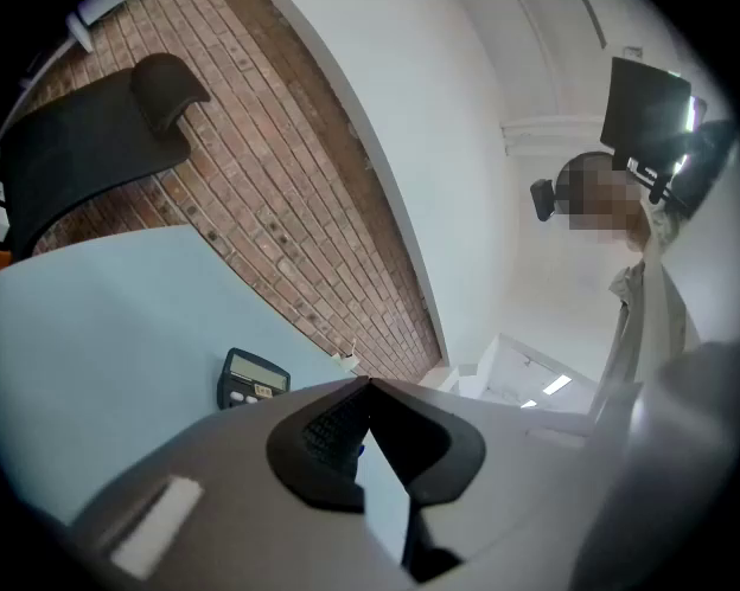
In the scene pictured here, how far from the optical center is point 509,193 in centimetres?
125.1

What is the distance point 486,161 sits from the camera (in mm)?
914

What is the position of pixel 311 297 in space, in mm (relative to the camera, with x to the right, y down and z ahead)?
(-252, 11, 749)

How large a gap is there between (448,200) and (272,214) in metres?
0.826

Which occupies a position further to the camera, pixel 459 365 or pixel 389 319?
pixel 459 365

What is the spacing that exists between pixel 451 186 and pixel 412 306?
761 millimetres

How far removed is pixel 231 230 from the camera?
0.486 m

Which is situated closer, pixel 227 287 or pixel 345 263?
pixel 227 287

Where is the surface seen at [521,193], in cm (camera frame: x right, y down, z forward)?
(155.9, -104.5, 136.9)

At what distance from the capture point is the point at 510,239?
1.550 m

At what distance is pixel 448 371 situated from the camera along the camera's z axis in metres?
1.779

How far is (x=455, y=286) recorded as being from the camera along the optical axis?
45.03 inches

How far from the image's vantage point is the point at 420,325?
134.5 centimetres

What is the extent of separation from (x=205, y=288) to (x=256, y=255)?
282 millimetres

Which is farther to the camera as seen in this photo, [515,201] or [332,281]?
[515,201]

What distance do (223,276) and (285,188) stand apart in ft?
1.177

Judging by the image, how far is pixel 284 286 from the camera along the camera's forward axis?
66.1 centimetres

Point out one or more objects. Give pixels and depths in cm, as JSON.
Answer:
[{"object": "calculator", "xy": [253, 381], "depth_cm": 19.6}]
